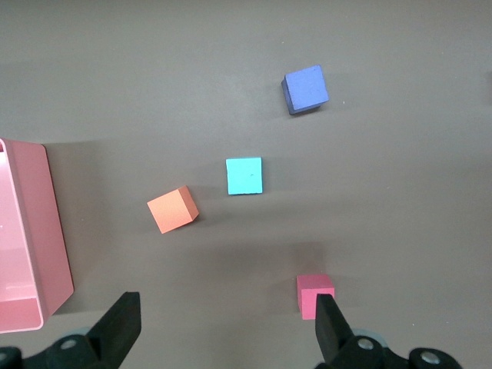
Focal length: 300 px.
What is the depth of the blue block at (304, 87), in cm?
46.5
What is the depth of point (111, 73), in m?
0.533
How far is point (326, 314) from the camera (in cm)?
12.9
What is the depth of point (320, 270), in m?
0.580
